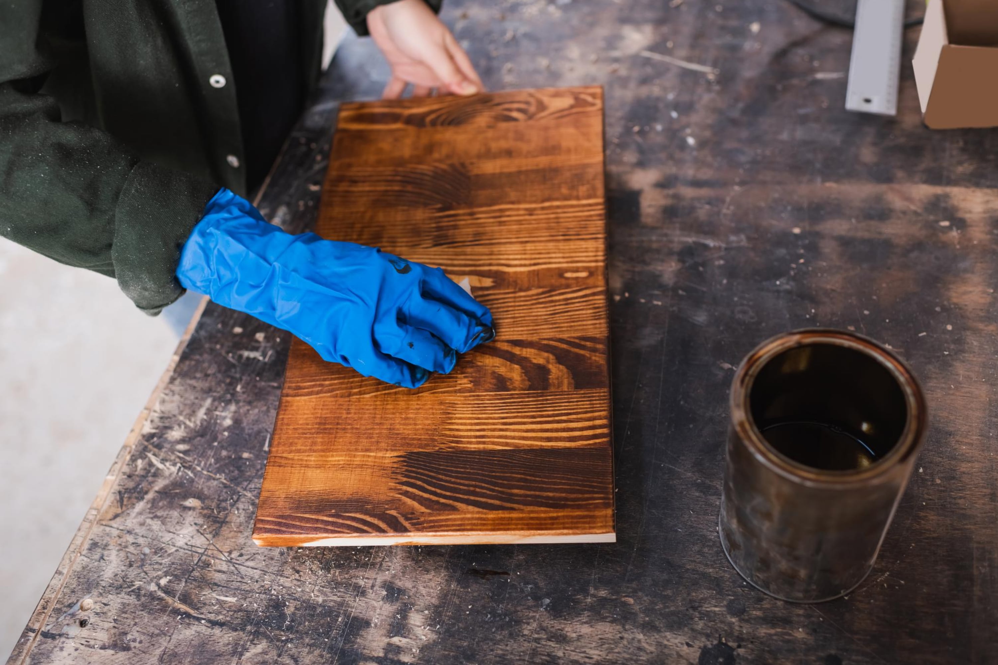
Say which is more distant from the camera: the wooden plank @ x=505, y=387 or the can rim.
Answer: the wooden plank
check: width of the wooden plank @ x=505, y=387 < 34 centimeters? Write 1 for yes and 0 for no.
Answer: 1
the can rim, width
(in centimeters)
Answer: 10.5 centimeters
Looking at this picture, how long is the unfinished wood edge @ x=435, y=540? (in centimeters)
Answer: 23.5 centimeters
